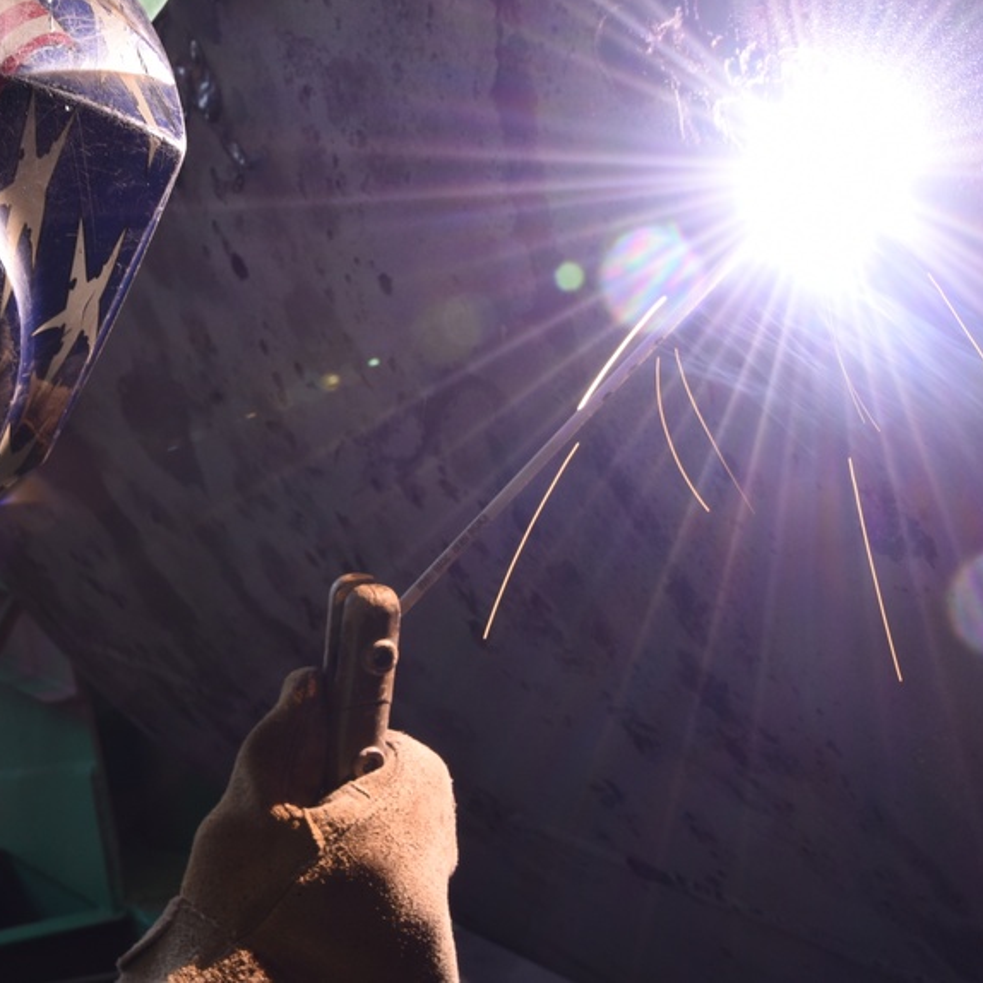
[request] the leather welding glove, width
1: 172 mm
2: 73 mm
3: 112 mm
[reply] 3: 112 mm
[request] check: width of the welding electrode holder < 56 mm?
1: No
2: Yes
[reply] 2: Yes
